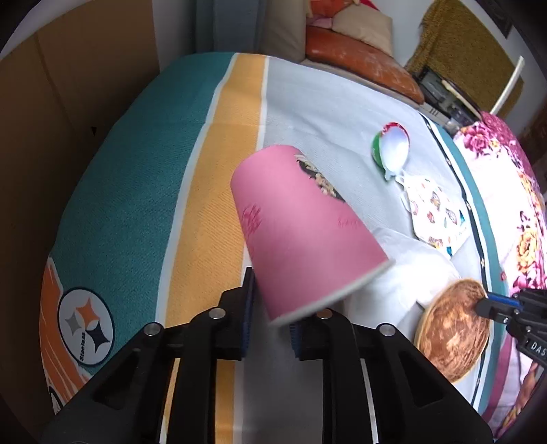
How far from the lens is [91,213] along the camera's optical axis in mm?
124

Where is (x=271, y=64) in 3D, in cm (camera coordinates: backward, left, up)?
(-26.0, -0.6, 24.6)

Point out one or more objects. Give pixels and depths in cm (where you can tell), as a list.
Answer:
- pink paper cup (301,232): 8.3 cm
- bowl (451,328)

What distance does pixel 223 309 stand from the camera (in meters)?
0.079

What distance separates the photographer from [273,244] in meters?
0.088

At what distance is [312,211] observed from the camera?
0.087 metres

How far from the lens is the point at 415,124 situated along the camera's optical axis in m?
0.270

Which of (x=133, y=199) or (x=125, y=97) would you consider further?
(x=125, y=97)

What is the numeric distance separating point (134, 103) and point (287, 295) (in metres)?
0.258

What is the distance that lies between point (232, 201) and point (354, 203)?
10.0cm

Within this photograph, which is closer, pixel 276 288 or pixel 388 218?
pixel 276 288

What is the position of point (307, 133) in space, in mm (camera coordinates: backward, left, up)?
(-190, -38, 87)

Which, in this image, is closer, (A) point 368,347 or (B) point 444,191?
(A) point 368,347

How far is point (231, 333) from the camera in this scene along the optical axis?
0.226 ft

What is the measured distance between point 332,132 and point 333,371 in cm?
21.2

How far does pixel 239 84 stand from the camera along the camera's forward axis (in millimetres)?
216

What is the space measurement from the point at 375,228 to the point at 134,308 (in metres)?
0.191

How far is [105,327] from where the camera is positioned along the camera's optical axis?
9.6cm
